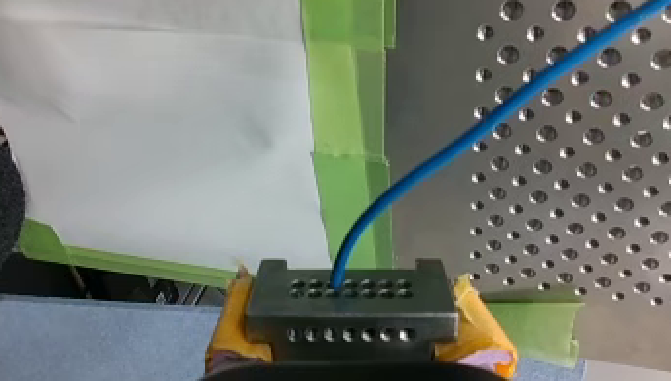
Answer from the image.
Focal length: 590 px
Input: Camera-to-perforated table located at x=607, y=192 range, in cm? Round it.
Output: 29 cm
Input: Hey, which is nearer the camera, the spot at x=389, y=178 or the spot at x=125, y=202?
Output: the spot at x=389, y=178
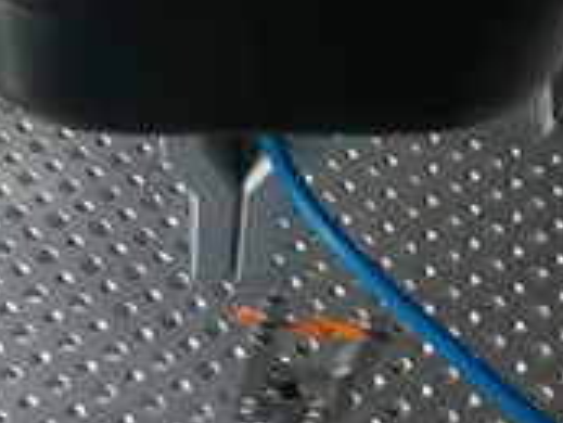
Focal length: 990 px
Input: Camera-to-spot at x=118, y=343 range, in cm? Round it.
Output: 41 cm
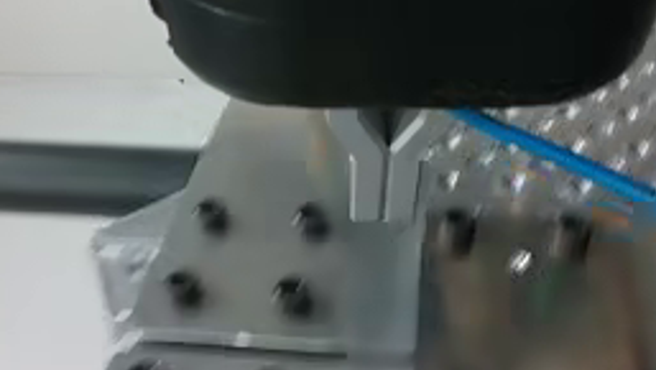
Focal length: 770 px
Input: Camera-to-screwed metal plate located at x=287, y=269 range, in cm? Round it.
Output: 22 cm
